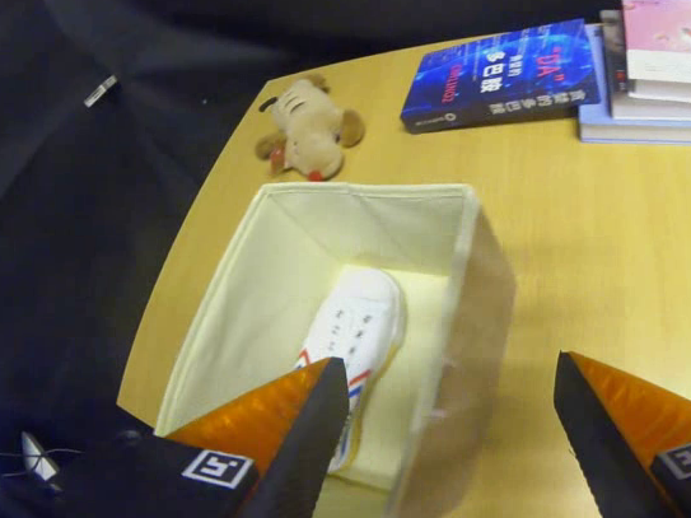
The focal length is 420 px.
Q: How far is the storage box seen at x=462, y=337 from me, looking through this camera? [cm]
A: approximately 23.2 centimeters
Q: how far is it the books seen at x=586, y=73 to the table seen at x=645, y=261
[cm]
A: approximately 26.0 centimeters
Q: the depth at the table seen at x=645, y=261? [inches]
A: approximately 12.5 inches
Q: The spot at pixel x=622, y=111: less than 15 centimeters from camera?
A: no
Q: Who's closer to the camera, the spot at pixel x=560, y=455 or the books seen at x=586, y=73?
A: the spot at pixel x=560, y=455
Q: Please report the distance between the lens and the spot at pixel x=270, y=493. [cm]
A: approximately 8.0 centimeters
